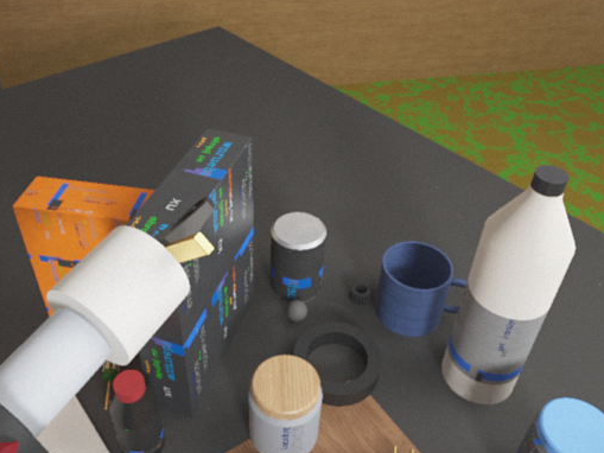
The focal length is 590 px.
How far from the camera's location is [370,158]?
1.12m

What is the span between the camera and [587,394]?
2.477ft

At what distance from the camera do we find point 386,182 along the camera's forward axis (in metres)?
1.07

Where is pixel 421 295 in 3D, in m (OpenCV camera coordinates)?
(0.150, 0.086, 0.756)

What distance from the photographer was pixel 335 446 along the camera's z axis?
68.5cm

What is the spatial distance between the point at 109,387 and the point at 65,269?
0.495ft

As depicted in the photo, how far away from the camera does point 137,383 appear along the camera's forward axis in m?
0.60

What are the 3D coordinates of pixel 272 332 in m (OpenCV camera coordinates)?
(-0.040, 0.142, 0.802)

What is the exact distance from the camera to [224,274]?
2.262ft

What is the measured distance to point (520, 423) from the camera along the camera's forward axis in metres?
0.72

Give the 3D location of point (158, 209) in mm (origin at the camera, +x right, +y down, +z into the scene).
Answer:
(-138, -17, 566)

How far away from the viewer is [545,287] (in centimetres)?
60.5

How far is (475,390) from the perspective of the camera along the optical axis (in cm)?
72.4

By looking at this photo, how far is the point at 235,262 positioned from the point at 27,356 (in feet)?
1.36
